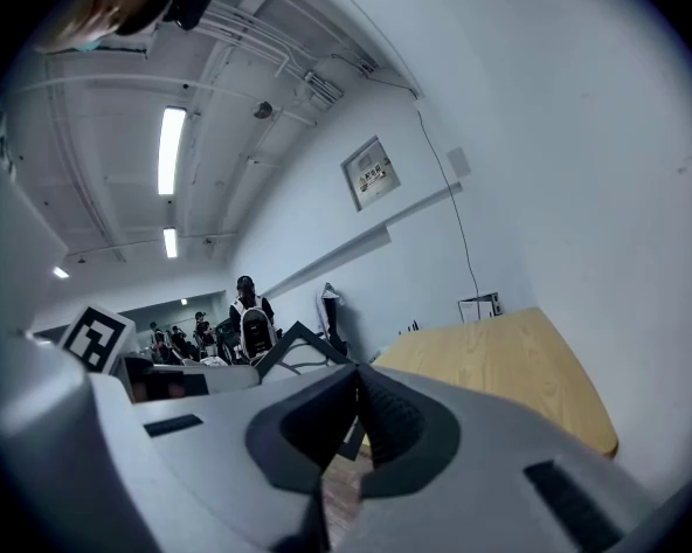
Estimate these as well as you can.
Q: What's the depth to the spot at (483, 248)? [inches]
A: 37.6in
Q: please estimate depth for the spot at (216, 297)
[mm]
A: 4433mm
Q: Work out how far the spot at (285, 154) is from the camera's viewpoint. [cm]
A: 214.0cm
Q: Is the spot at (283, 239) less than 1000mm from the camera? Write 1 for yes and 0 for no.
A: 0
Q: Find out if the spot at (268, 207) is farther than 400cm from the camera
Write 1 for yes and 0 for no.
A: 0
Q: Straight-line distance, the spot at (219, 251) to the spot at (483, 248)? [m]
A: 5.557m
